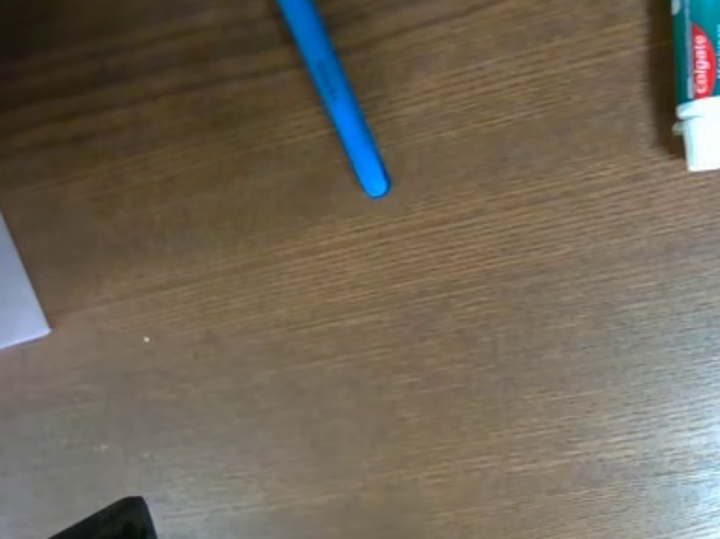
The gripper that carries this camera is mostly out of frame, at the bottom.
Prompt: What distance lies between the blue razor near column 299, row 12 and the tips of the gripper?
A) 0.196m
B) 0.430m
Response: A

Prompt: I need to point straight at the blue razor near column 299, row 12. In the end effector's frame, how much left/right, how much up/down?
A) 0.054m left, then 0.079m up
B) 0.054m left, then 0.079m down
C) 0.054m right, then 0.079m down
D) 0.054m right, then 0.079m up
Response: A

